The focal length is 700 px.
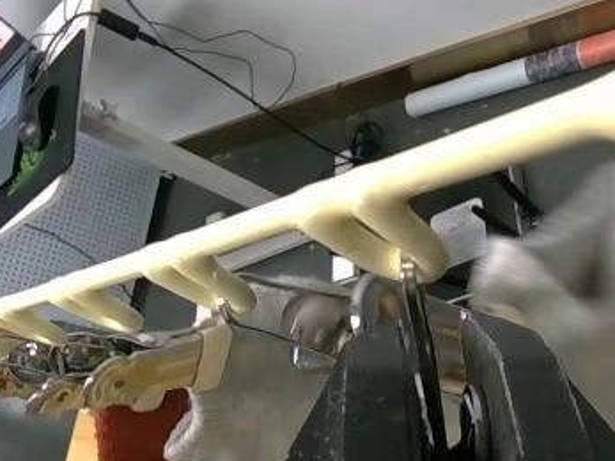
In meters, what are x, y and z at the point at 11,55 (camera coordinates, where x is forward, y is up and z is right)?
(1.251, 0.298, -0.505)

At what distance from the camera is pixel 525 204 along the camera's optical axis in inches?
41.54

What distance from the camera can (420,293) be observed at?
9.5 centimetres

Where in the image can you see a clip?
(419, 359)

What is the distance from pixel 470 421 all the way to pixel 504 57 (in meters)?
1.270

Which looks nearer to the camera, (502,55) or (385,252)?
(385,252)

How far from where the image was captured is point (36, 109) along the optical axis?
42.17 inches

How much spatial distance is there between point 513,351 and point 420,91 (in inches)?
52.56

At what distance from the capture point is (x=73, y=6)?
3.743 feet

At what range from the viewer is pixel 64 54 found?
1103 millimetres

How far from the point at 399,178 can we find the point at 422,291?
0.68 inches

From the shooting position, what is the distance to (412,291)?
92 mm

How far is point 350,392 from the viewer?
73 mm

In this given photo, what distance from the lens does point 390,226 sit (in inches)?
3.82

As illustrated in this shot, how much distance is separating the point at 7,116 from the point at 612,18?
1008mm

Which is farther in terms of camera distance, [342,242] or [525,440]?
[342,242]

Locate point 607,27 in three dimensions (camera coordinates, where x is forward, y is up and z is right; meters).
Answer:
(1.119, 0.338, 0.498)
